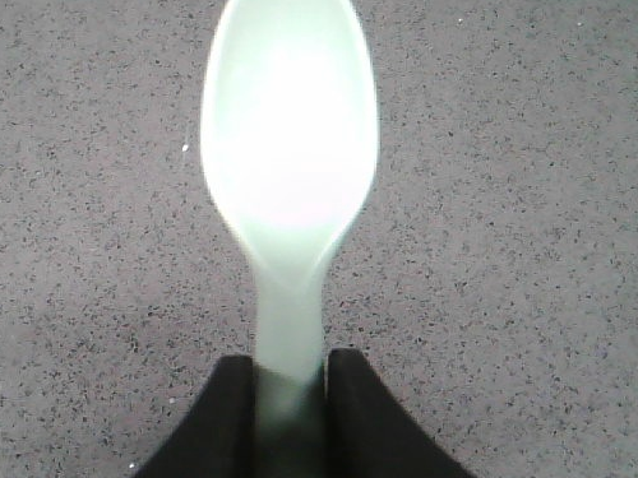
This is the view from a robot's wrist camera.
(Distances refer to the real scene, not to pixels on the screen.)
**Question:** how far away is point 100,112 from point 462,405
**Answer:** 11.2 inches

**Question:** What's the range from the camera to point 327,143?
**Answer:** 4.4 inches

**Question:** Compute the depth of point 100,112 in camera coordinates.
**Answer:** 15.7 inches

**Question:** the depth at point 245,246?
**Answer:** 4.4 inches

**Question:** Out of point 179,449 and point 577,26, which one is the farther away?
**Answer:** Point 577,26

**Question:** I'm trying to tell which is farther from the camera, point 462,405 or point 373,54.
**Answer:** Point 373,54

